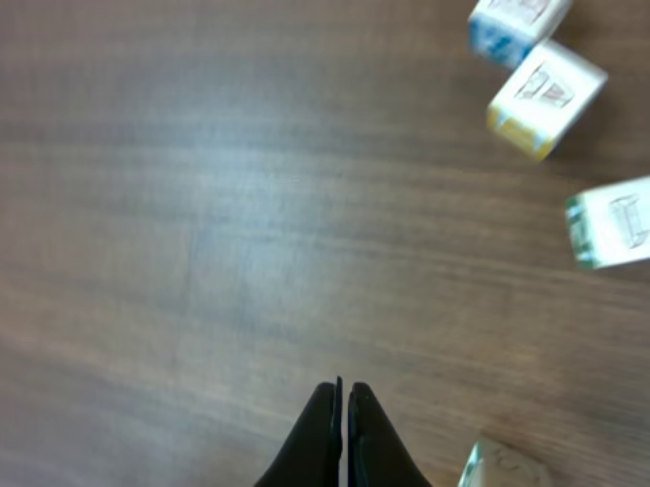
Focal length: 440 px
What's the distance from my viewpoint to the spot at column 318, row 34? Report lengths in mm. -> 235
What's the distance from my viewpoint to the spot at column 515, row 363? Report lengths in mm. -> 196
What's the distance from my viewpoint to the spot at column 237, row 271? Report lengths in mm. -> 245
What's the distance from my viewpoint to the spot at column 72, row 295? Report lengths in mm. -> 283
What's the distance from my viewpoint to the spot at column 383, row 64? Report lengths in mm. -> 222
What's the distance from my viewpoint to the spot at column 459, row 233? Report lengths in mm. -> 207
